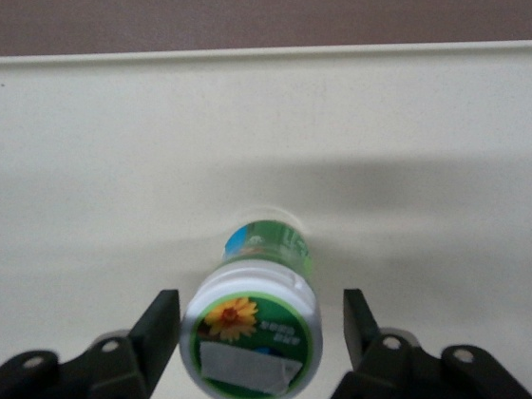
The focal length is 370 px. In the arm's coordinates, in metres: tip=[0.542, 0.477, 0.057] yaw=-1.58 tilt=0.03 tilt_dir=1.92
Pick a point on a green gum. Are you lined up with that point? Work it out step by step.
Green gum: pixel (253, 325)
Going straight down, the gripper lands at: (262, 299)
Error right in the image ≈ -0.001 m
Error up in the image ≈ 0.002 m
Image right, in the arm's axes = (cos(yaw), sin(yaw)) = (cos(-1.58), sin(-1.58)) = (-0.009, -1.000)
Image up, in the arm's axes = (-sin(yaw), cos(yaw)) = (1.000, -0.009)
Move = error right × image right + error up × image up = -0.001 × (-0.009, -1.000) + 0.002 × (1.000, -0.009) = (0.002, 0.001) m
Target = tip + move = (0.542, 0.477) + (0.002, 0.001) = (0.544, 0.478) m
Distance to move = √(0.002² + 0.001²) = 0.002 m
Lined up (within 0.02 m)? 0.002 < 0.02, so yes
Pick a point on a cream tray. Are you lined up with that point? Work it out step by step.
Cream tray: pixel (433, 134)
Going straight down, the gripper lands at: (262, 299)
Error right in the image ≈ 0.092 m
Error up in the image ≈ 0.065 m
Image right, in the arm's axes = (cos(yaw), sin(yaw)) = (cos(-1.58), sin(-1.58)) = (-0.009, -1.000)
Image up, in the arm's axes = (-sin(yaw), cos(yaw)) = (1.000, -0.009)
Move = error right × image right + error up × image up = 0.092 × (-0.009, -1.000) + 0.065 × (1.000, -0.009) = (0.064, -0.093) m
Target = tip + move = (0.542, 0.477) + (0.064, -0.093) = (0.606, 0.384) m
Distance to move = √(0.064² + (-0.093)²) = 0.113 m
Lined up (within 0.02 m)? 0.113 ≥ 0.02, so no
